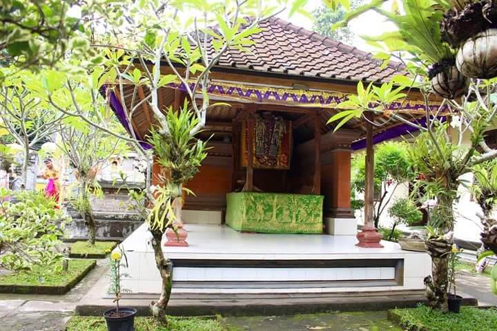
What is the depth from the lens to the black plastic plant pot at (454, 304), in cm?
449.2
